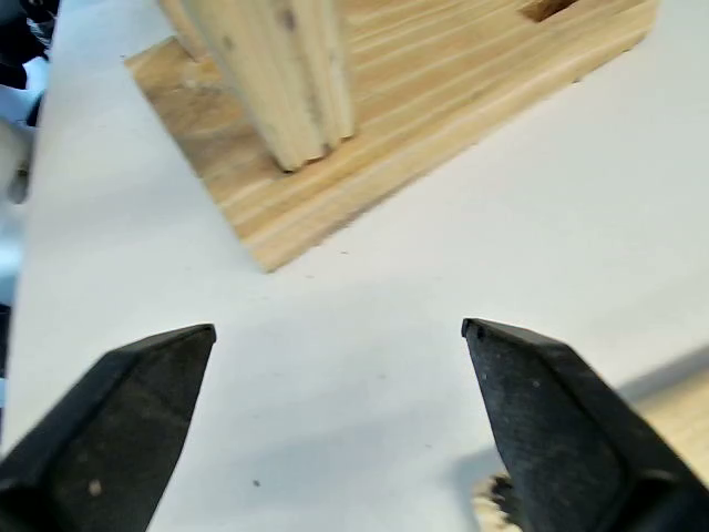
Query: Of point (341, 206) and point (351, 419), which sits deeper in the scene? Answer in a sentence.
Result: Of the two, point (341, 206) and point (351, 419), the farther is point (341, 206).
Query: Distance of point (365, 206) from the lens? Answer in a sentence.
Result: The estimated depth of point (365, 206) from the camera is 17.3 cm.
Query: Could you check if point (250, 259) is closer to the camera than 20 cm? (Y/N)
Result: Y
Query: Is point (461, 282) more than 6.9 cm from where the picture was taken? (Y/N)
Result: Y
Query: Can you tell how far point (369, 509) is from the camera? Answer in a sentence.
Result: The z-distance from the camera to point (369, 509) is 12.0 cm.
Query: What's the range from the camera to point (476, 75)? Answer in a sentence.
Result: In camera coordinates, point (476, 75) has a depth of 18.7 cm.
